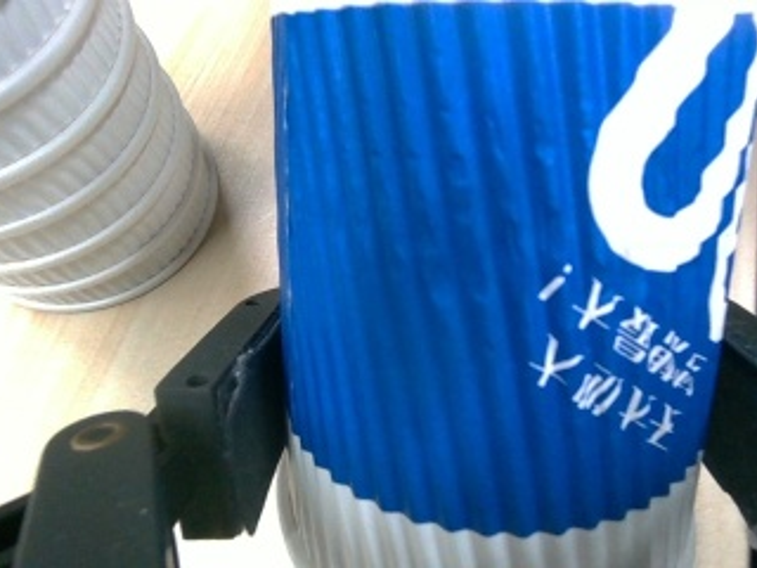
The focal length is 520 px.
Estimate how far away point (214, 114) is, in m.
0.184
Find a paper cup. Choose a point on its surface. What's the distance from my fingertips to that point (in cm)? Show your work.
Where the fingertips would meet: pixel (474, 318), depth ≈ 11.4 cm
Paper cup: pixel (516, 136), depth ≈ 4.8 cm
Forward = object depth − fingertip depth = 4.8 − 11.4 = -6.6 cm
Right of the fingertips ≈ -0.2 cm
Down from the fingertips ≈ -2.1 cm
Distance = √(forward² + right² + down²) = √((-6.6)² + (-0.2)² + (-2.1)²) = 6.9 cm
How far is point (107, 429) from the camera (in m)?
0.062
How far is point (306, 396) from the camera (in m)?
0.064
